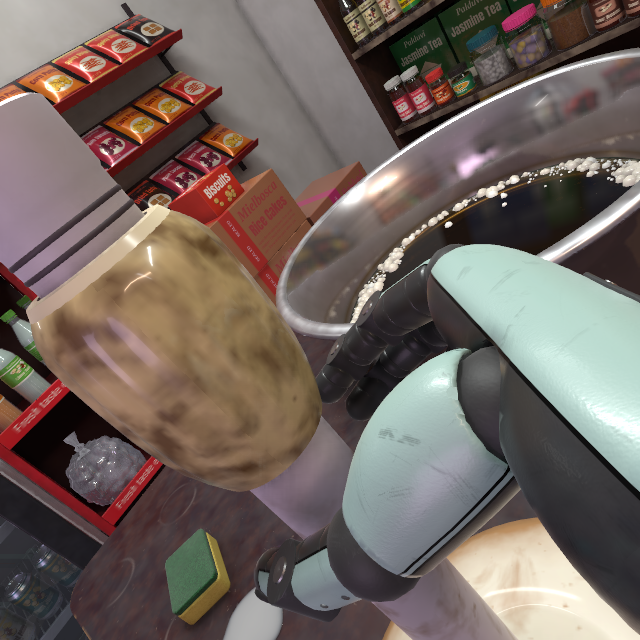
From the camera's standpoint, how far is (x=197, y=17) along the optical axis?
247.7 cm

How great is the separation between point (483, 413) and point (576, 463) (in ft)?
0.07

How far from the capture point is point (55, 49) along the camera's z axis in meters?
2.03

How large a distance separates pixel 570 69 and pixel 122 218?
0.80m

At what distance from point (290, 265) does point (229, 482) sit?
65.6 cm

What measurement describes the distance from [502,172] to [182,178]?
166.4 cm

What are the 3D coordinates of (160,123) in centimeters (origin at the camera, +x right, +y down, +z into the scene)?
(-69.4, -85.5, 211.6)

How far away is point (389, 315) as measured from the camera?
0.538 ft

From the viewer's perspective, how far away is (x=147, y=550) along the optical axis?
0.74m

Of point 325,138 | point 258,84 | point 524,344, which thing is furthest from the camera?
point 325,138

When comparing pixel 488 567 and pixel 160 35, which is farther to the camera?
pixel 160 35

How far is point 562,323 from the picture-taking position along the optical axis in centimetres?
7.7

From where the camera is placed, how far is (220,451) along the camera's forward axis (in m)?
0.14

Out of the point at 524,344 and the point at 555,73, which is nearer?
the point at 524,344

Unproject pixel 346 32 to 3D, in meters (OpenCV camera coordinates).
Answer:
(0.112, -1.213, 2.051)

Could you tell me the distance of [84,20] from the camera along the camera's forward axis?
6.938ft

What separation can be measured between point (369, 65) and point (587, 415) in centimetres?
236.5

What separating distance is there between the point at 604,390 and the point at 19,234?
0.414 ft

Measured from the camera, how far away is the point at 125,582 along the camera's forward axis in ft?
2.34

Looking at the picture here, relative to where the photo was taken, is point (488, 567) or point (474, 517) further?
point (488, 567)

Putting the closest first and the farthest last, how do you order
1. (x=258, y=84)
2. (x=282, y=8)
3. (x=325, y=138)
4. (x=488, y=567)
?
1. (x=488, y=567)
2. (x=282, y=8)
3. (x=258, y=84)
4. (x=325, y=138)

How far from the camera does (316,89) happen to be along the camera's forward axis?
2.77 meters

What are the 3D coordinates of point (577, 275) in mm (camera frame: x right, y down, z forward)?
(51, -9, 96)
